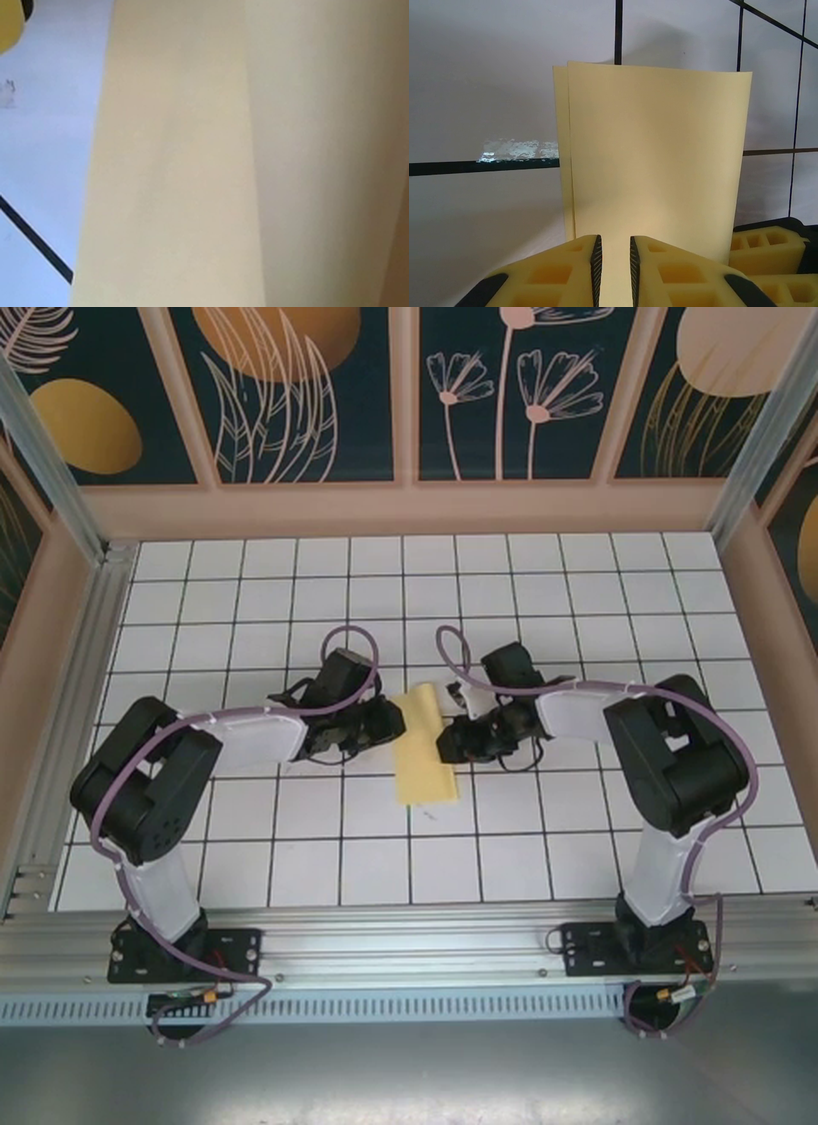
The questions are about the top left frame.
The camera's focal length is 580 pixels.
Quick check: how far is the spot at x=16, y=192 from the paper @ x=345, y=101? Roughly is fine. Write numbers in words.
thirteen centimetres

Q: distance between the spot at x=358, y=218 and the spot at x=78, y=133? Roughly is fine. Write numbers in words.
nine centimetres

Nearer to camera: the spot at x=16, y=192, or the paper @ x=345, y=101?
the paper @ x=345, y=101

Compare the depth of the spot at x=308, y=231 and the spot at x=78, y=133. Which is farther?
the spot at x=78, y=133

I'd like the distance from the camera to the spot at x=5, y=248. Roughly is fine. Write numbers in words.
eighteen centimetres

